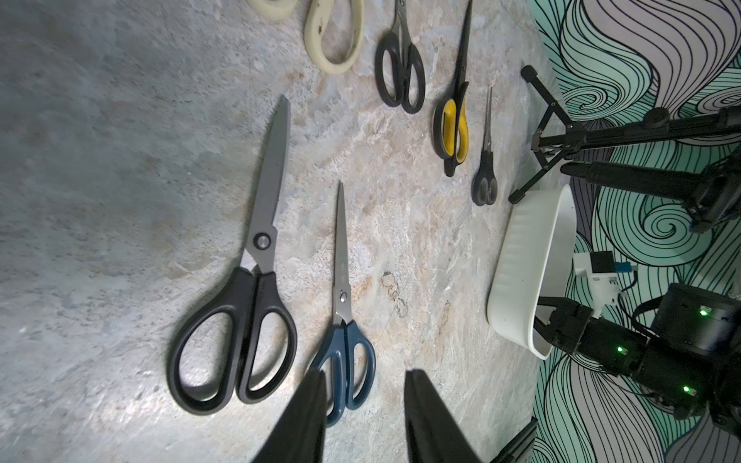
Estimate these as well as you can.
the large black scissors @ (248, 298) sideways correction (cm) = left 6.6
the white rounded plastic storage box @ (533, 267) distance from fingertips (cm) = 35.8
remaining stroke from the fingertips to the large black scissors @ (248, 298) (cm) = 5.4
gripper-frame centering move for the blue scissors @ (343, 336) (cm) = left 1.7 / down 6.7
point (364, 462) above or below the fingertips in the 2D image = below
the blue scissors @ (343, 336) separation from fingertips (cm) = 10.8
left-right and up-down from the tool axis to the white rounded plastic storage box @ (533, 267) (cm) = right 23.7 / down 11.3
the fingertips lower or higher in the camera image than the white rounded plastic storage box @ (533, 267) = lower
